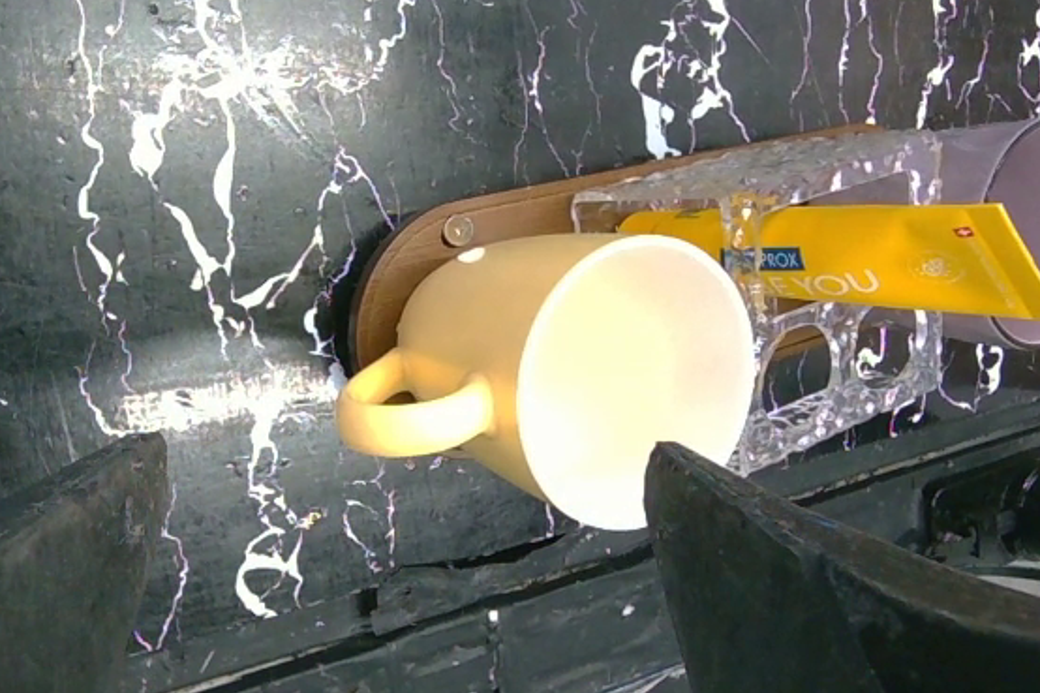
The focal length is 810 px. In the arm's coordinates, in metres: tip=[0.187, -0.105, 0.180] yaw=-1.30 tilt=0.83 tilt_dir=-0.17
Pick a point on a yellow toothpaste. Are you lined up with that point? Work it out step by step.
Yellow toothpaste: pixel (890, 256)
Where the gripper would land, going straight down: (214, 347)
Gap right in the picture: about 0.155 m
Gap up in the picture: about 0.035 m
Picture right, in the arm's axes = (cos(yaw), sin(yaw)) = (cos(-1.30), sin(-1.30)) = (0.267, -0.964)
Picture up, in the arm's axes = (-sin(yaw), cos(yaw)) = (0.964, 0.267)
Move = gap right * picture right + gap up * picture up = 0.155 * (0.267, -0.964) + 0.035 * (0.964, 0.267) = (0.075, -0.140) m
New position = tip + move = (0.187, -0.105) + (0.075, -0.140) = (0.262, -0.245) m
Distance to move = sqrt(0.075^2 + (-0.140)^2) = 0.159 m
Lined up (within 0.02 m)? 0.159 >= 0.02, so no
